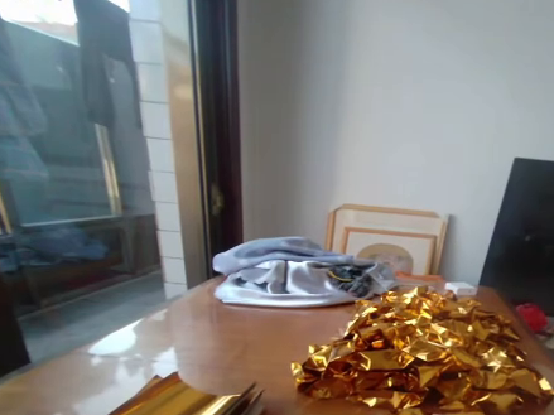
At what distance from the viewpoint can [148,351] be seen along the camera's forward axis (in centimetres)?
262.6

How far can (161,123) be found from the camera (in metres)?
1.622

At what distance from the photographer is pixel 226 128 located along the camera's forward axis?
61.23 inches

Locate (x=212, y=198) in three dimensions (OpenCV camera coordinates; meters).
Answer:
(-0.202, -0.027, 1.549)

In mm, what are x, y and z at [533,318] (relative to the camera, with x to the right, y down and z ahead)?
(895, 481, 1200)

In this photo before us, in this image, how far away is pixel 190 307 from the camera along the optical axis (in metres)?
1.731

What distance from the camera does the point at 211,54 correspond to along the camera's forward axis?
149.4 cm

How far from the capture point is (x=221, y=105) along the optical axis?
1547 mm

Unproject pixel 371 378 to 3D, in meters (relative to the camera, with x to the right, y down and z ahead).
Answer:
(0.112, 0.284, 0.456)

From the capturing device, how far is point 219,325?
62.66 inches

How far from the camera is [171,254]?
1724 mm

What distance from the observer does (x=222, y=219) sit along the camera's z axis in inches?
63.00
